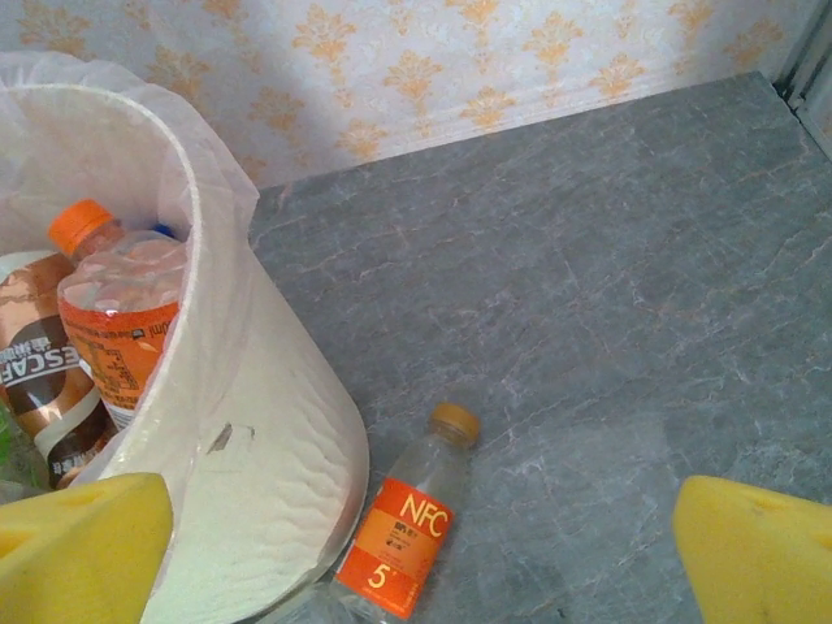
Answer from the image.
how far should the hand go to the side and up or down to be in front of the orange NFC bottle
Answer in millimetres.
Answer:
11 millimeters left, then 212 millimeters down
